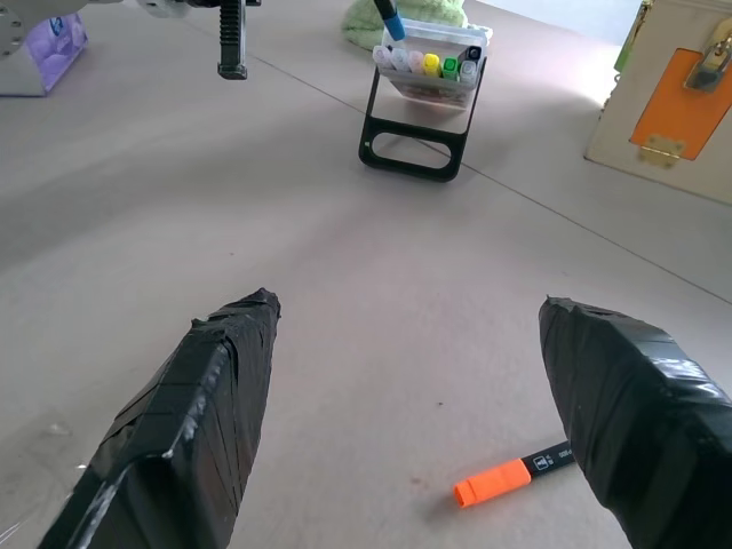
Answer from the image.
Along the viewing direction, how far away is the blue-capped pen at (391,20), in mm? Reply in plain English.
The camera is separated from the blue-capped pen at (391,20) by 283 mm.
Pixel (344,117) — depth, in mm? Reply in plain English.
The distance from the camera to pixel (344,117) is 396 mm.
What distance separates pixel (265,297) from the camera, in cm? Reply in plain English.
Pixel (265,297) is at a depth of 10.0 cm.
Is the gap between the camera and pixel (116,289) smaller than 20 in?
yes
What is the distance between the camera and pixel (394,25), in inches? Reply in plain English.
Along the camera's viewing axis, pixel (394,25) is 11.3 in out.
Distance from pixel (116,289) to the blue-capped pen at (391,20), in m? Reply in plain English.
Taking depth into account, the blue-capped pen at (391,20) and pixel (116,289) are 0.234 m apart.
